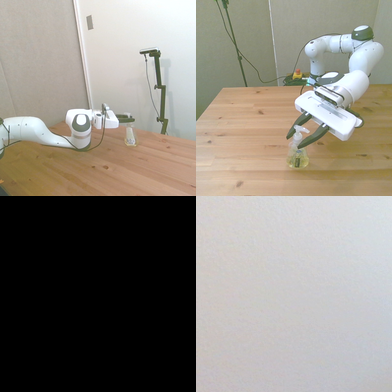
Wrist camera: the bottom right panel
Query: Report the depth value at pixel (x=331, y=247). Use inches.
Result: The depth of pixel (x=331, y=247) is 28.8 in.
Query: How far is pixel (x=334, y=389) from pixel (x=325, y=357)? Use inches.
Result: The distance from pixel (x=334, y=389) to pixel (x=325, y=357) is 1.9 in.
Query: Report the point-to-point distance between pixel (x=283, y=205) and pixel (x=331, y=247). Use inches.
Result: The estimated distance from pixel (x=331, y=247) to pixel (x=283, y=205) is 3.4 in.
Query: what is distance between pixel (x=220, y=237) and pixel (x=323, y=330)
Use inches.
Result: In the real scene, pixel (x=220, y=237) and pixel (x=323, y=330) are separated by 7.3 in, point to point.
